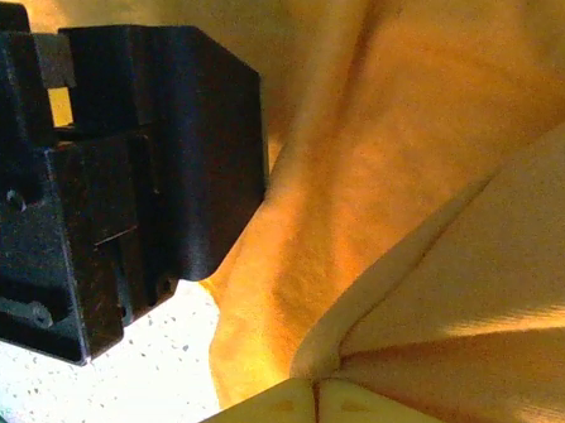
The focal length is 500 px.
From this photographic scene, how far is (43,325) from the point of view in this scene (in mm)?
95

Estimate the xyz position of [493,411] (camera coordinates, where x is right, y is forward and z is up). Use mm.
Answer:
(40, 91, -38)

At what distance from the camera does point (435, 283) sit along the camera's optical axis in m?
0.10

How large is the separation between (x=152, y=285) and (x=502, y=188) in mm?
80

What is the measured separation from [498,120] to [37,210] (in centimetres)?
11.4

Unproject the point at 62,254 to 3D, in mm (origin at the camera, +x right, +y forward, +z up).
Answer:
(-39, 89, -8)

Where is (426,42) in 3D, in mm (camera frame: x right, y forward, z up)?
(40, 137, 47)

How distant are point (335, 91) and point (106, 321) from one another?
0.291 ft

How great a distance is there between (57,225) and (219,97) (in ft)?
0.17

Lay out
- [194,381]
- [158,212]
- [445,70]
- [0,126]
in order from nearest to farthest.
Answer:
[0,126] < [158,212] < [445,70] < [194,381]

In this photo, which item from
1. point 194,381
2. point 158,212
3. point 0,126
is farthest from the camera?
point 194,381

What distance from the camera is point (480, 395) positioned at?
92 mm

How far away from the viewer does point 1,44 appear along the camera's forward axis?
8.0 cm

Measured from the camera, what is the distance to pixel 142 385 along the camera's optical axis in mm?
225

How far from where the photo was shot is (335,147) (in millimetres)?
151

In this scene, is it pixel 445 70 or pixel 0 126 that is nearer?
pixel 0 126

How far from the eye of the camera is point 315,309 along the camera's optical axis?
6.19 inches

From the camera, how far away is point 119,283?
104mm

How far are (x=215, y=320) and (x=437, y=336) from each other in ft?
0.39

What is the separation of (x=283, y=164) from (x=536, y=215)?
74mm

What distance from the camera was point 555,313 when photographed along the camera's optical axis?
88 mm

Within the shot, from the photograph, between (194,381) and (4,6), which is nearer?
(4,6)

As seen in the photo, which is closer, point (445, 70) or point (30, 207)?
point (30, 207)
